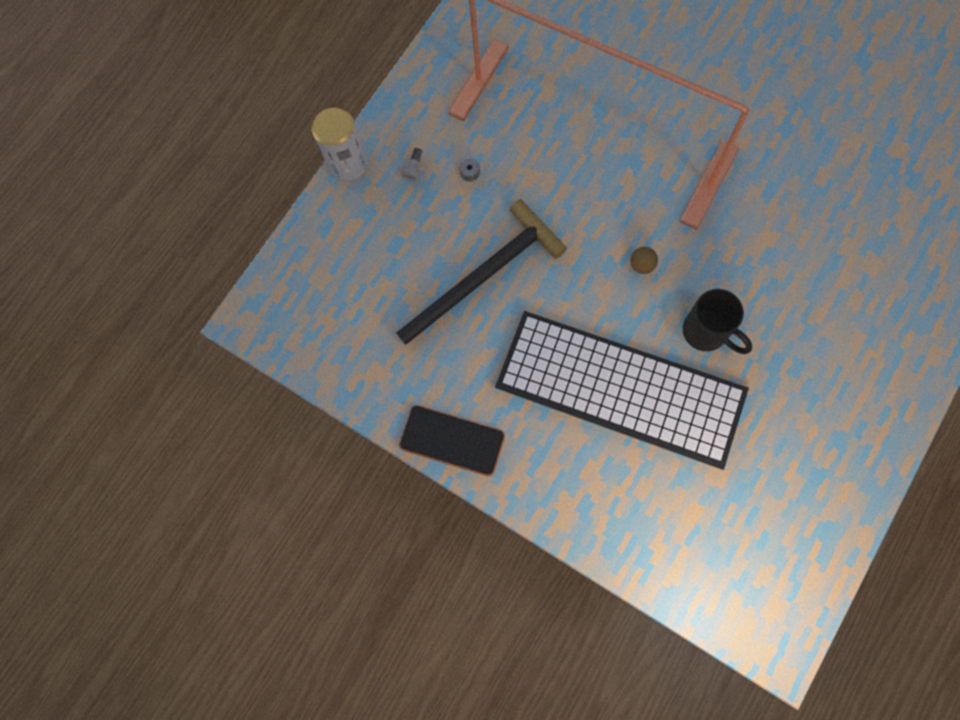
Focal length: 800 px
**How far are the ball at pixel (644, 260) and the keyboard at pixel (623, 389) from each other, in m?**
0.20 metres.

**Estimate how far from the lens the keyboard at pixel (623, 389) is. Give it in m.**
1.20 metres.

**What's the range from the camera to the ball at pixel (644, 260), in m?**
1.22 metres.

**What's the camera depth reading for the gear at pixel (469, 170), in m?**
1.30 metres.

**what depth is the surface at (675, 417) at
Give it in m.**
1.18 metres.

